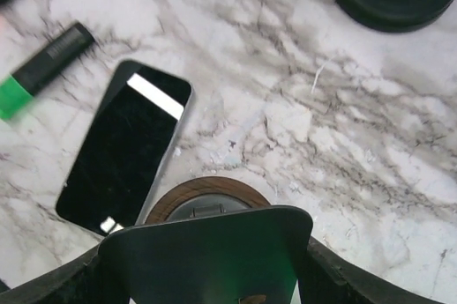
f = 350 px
Question: I'd like to know the width of the phone. Measure in metres. Number only.
Answer: 0.070

Question: What's the physical length of the phone? Measure in metres. Number only.
Answer: 0.144

Question: Tell me the distance between the camera and the green highlighter at pixel (28, 79). Measure in metres. Number only.
Answer: 0.287

